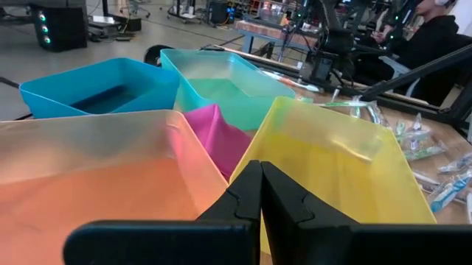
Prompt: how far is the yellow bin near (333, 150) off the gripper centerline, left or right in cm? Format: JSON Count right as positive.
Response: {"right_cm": 17.7}

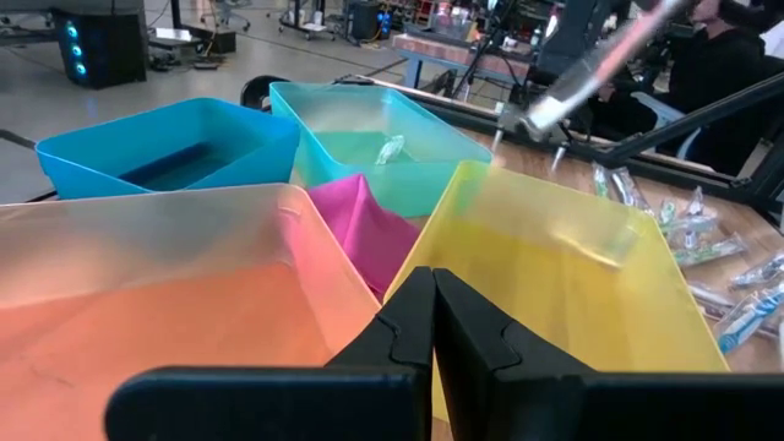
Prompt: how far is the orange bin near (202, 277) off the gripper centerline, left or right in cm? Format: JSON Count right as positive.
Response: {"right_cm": -16.9}

